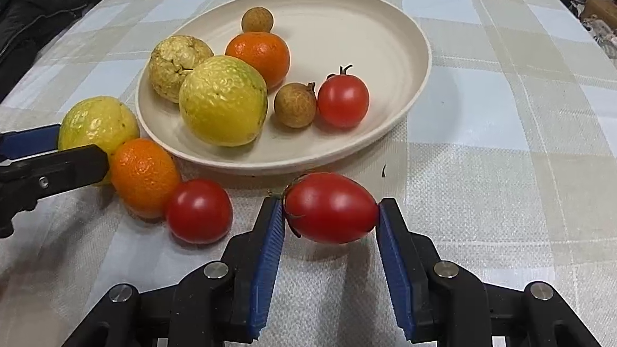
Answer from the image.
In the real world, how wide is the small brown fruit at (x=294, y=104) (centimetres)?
2.4 cm
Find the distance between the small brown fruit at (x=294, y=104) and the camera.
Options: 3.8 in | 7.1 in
7.1 in
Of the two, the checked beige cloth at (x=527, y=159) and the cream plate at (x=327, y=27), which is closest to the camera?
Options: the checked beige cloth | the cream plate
the checked beige cloth
